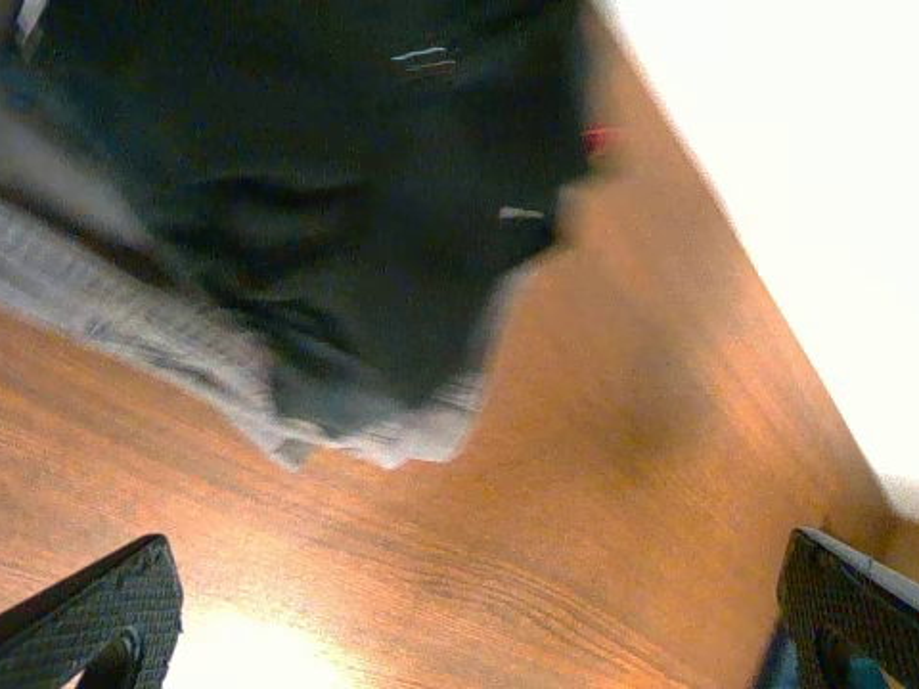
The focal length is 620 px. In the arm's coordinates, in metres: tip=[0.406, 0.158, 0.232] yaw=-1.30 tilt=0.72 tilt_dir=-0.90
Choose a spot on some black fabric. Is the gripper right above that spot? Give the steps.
Black fabric: pixel (322, 134)
Spot straight below the gripper: (166, 347)
Offset right in the image ≈ 0.039 m
Offset up in the image ≈ 0.080 m
Image right, in the arm's axes = (cos(yaw), sin(yaw)) = (cos(-1.30), sin(-1.30)) = (0.267, -0.964)
Image up, in the arm's axes = (-sin(yaw), cos(yaw)) = (0.964, 0.267)
Move = offset right × image right + offset up × image up = 0.039 × (0.267, -0.964) + 0.080 × (0.964, 0.267) = (0.088, -0.016) m
Target = tip + move = (0.406, 0.158) + (0.088, -0.016) = (0.494, 0.142) m
Length of the move = √(0.088² + (-0.016)²) = 0.089 m
Lined up (within 0.02 m)? 0.089 ≥ 0.02, so no
